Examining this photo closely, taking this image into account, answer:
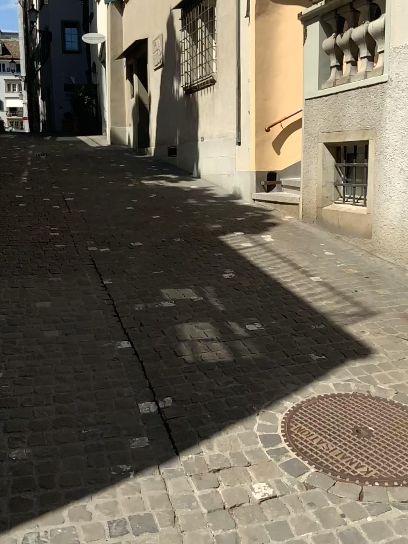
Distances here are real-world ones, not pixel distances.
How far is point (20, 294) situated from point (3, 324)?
591 millimetres

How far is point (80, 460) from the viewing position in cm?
241

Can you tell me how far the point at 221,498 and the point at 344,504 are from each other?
1.51 feet

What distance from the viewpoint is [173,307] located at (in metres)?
4.17

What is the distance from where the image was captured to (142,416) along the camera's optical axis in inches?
109

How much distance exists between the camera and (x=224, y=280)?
4.77m

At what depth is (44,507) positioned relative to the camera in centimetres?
213

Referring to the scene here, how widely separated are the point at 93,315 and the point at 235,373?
125 cm

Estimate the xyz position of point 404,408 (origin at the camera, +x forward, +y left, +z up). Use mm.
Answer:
(2827, -982, -670)

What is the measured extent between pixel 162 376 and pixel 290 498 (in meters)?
1.16

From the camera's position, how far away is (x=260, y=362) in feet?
10.9

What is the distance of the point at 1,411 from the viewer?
2.75 m

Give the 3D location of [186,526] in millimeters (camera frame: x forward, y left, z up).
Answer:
(2066, 61, -893)

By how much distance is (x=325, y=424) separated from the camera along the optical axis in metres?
2.68

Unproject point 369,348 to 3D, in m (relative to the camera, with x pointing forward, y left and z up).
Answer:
(3.49, -1.00, -0.47)

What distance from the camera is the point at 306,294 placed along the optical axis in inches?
175
